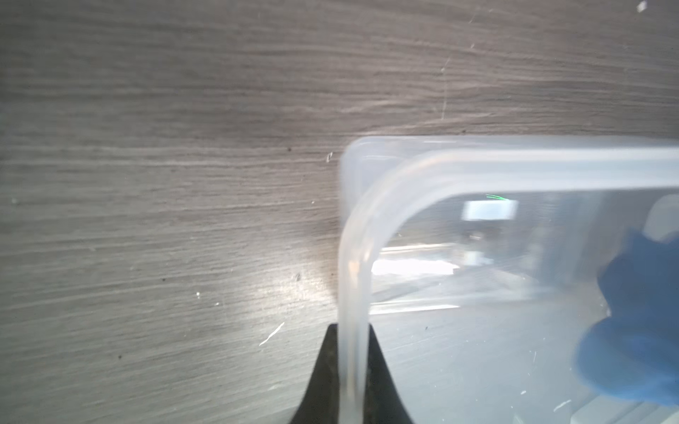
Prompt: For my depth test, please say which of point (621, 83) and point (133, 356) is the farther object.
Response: Point (621, 83).

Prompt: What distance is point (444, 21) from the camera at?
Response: 14.0 centimetres.

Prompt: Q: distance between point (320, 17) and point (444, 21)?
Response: 7.4 centimetres.

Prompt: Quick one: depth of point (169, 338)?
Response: 14.6 centimetres.

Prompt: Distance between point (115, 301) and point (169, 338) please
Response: 3.6 centimetres.

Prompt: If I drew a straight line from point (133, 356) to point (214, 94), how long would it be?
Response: 15.3 centimetres.

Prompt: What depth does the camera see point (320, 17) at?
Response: 12.2 centimetres.

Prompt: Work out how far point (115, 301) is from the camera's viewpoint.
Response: 13.1 centimetres.

